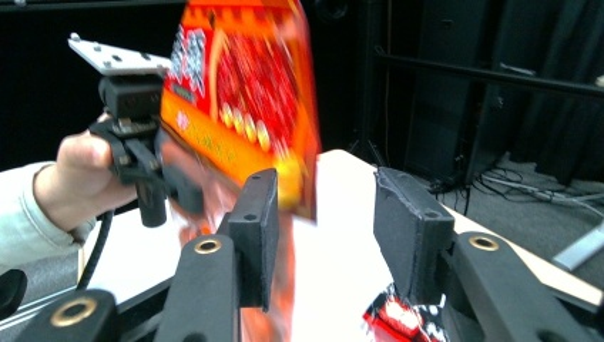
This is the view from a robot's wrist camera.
From the camera, how far is point (x=534, y=104)?
[1] 0.5 m [2] 3.4 m [3] 1.0 m [4] 1.8 m
4
From the camera, how far is point (x=177, y=133)? Give it in metres. Round it.
0.2 m
From the camera, how far is point (x=22, y=36)?
[1] 0.9 m [2] 1.6 m
1
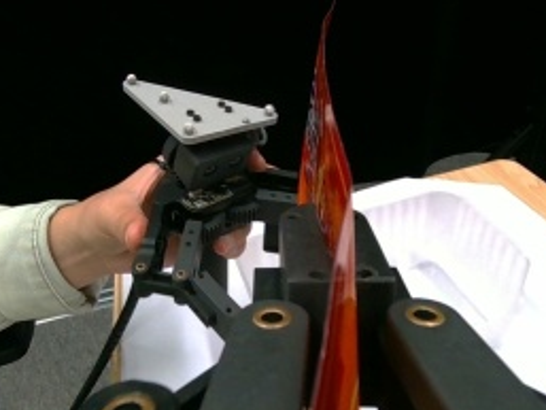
From the camera, how far is point (x=92, y=283)?
[1] 0.4 m [2] 0.2 m
1
From the camera, how far is point (x=527, y=326)?
[1] 0.4 m [2] 0.2 m [3] 0.3 m
1
From the camera, how far is point (x=459, y=207)?
[1] 0.2 m [2] 0.1 m [3] 0.3 m [4] 0.5 m
4
